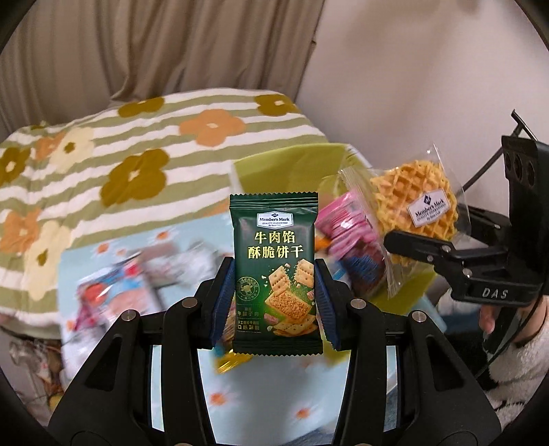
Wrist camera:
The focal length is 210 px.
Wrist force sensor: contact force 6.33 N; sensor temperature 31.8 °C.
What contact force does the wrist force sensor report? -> 6.33 N
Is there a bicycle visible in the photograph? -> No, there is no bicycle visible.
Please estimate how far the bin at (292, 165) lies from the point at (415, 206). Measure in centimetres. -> roughly 27.2 centimetres
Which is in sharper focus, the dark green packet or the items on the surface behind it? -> The dark green packet
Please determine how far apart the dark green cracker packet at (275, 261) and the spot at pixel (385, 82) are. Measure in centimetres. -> roughly 99.5 centimetres
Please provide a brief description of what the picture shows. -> Black robotic grippers hold snack packets near a yellow-green container of packaged items, with a bed under a striped floral cover behind them.
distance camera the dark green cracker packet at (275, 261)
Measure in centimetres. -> roughly 11.2 centimetres
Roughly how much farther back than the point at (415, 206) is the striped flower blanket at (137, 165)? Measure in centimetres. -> roughly 51.0 centimetres
